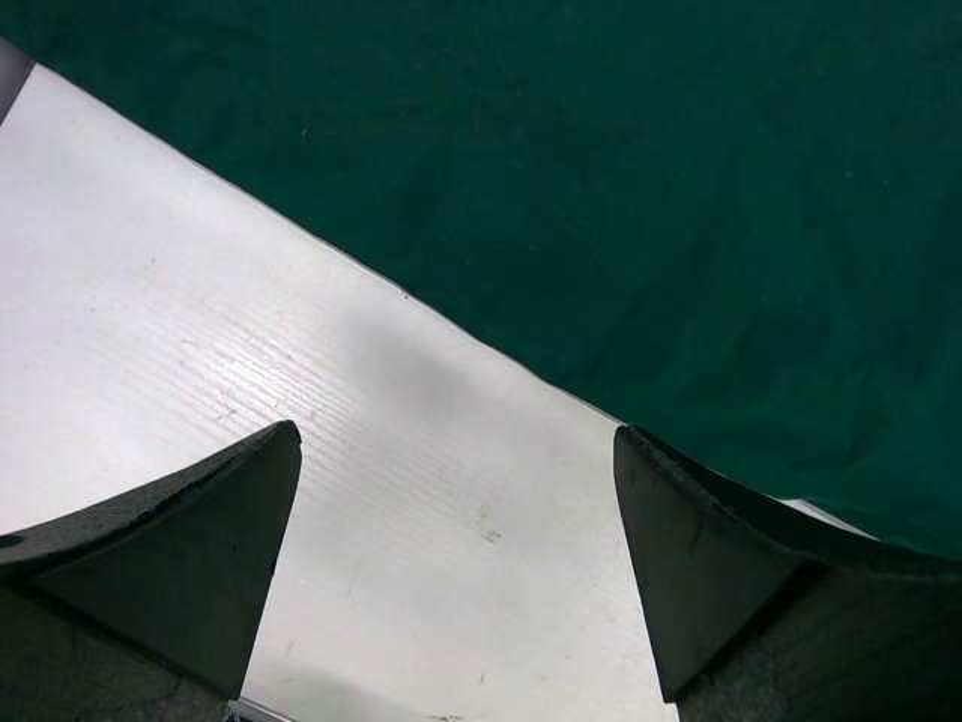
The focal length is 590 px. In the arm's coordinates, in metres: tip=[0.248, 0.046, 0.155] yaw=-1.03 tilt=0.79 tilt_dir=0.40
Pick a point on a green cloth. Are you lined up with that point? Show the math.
Green cloth: pixel (686, 203)
Spot straight below the gripper: (430, 372)
Gap right in the image ≈ 0.120 m
Gap up in the image ≈ 0.081 m
Image right, in the arm's axes = (cos(yaw), sin(yaw)) = (cos(-1.03), sin(-1.03)) = (0.515, -0.857)
Image up, in the arm's axes = (-sin(yaw), cos(yaw)) = (0.857, 0.515)
Move = gap right × image right + gap up × image up = 0.120 × (0.515, -0.857) + 0.081 × (0.857, 0.515) = (0.131, -0.061) m
Goal = tip + move = (0.248, 0.046) + (0.131, -0.061) = (0.379, -0.015) m
Distance to move = √(0.131² + (-0.061)²) = 0.145 m
Lined up (within 0.02 m)? 0.145 ≥ 0.02, so no
